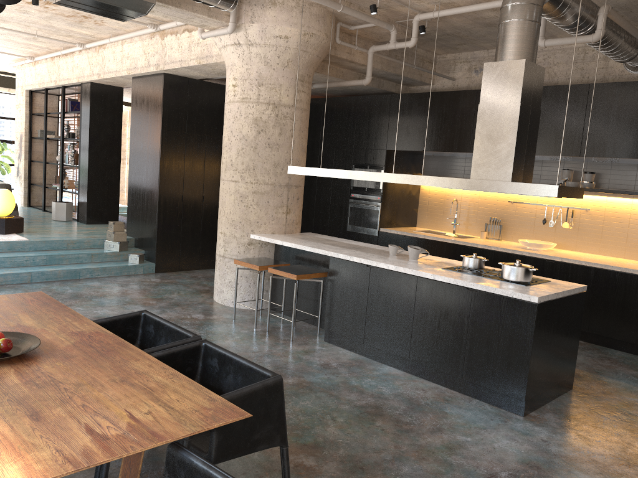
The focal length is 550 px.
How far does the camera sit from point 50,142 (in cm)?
1257

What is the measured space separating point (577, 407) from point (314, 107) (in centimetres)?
665

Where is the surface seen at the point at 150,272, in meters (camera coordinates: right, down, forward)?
(-2.58, 0.52, 8.45)

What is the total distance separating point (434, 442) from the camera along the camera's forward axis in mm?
3725

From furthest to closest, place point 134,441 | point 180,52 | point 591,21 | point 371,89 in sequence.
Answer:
point 371,89 > point 180,52 > point 591,21 > point 134,441

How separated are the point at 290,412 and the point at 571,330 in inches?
98.9

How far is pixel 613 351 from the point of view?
626 cm

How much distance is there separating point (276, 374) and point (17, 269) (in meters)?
5.93

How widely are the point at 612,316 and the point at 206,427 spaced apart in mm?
5691

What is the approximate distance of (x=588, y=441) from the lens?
12.9ft

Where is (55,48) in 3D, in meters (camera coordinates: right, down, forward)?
(-4.94, -3.58, 10.37)

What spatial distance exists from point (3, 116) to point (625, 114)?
569 inches

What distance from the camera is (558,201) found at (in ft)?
25.3

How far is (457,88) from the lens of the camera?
882 cm

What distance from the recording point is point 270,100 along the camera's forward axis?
652cm

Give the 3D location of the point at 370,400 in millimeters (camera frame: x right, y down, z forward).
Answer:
(404, 1271, 4343)

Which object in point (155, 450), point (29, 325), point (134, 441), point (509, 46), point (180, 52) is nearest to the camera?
point (134, 441)

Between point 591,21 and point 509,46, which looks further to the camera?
point 591,21

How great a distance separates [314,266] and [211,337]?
143 centimetres

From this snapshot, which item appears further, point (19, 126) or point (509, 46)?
point (19, 126)

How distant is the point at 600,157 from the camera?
21.0 ft

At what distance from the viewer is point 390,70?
8277 millimetres
